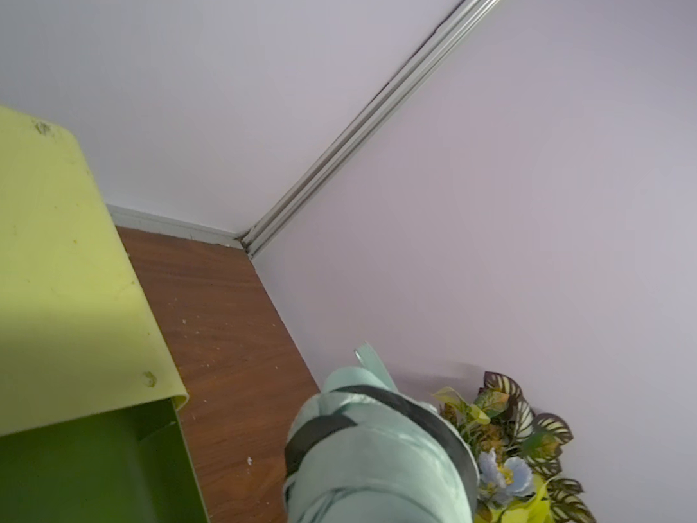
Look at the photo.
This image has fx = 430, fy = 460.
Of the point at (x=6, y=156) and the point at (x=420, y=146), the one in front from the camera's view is the point at (x=6, y=156).
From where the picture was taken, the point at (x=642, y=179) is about 0.60m away.
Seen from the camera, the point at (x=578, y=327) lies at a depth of 0.62m.
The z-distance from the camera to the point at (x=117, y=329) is 0.24m.
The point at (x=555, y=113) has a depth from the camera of 0.66m.
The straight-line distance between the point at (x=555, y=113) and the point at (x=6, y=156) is 0.66m.
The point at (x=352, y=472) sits 0.08m from the camera.
